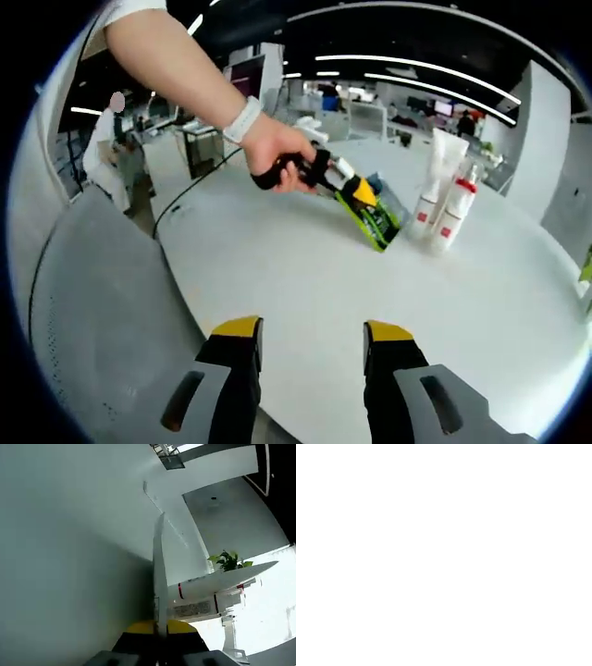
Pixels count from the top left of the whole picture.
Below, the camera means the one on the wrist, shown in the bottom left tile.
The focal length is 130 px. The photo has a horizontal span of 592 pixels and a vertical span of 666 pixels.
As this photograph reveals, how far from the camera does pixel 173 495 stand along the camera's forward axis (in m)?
0.586

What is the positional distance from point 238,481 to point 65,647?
13.569 feet

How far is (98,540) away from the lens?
0.130 m

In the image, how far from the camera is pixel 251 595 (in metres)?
1.726

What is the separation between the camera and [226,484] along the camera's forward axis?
277.6 centimetres

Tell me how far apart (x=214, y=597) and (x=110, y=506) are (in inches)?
7.06

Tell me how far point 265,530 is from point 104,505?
3.013 meters

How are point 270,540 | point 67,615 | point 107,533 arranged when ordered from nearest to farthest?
1. point 67,615
2. point 107,533
3. point 270,540

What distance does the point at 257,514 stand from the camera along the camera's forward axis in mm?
2099

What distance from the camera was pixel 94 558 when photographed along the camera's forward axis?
11.9 centimetres

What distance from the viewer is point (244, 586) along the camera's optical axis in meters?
0.178

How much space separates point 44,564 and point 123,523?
12.1cm

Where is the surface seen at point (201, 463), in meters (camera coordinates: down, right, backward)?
(-1.736, 0.967, -1.947)

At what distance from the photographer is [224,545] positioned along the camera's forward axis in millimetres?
2318

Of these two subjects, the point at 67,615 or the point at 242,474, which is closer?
the point at 67,615

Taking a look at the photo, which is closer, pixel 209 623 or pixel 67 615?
pixel 67 615

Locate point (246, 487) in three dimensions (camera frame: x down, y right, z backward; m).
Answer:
(-1.810, 2.518, -2.443)
